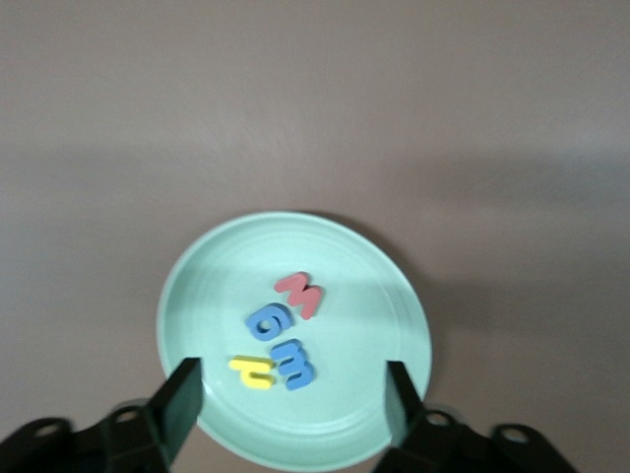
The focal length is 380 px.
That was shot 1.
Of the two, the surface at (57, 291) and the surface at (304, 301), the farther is the surface at (57, 291).
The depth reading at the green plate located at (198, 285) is 0.289 meters.
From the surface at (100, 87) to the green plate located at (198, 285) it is 0.167 meters.
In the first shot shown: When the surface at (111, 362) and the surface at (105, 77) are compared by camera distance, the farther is the surface at (111, 362).
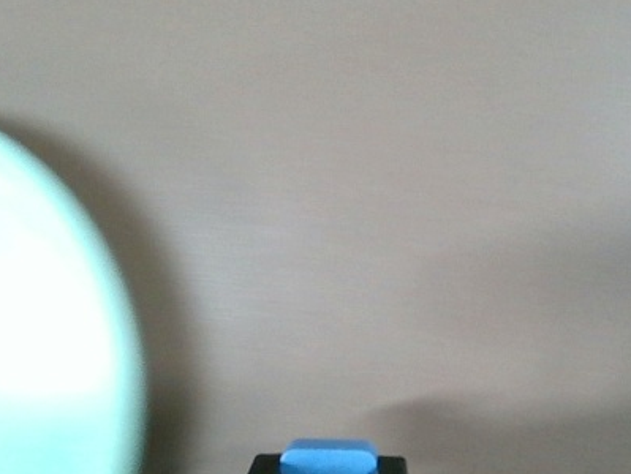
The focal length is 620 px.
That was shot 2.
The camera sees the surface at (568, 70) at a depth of 0.193 meters.
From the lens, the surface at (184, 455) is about 0.213 meters away.
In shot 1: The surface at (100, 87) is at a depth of 0.286 meters.
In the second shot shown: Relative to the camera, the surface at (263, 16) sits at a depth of 0.216 meters.
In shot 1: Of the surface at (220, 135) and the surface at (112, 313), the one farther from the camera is the surface at (112, 313).
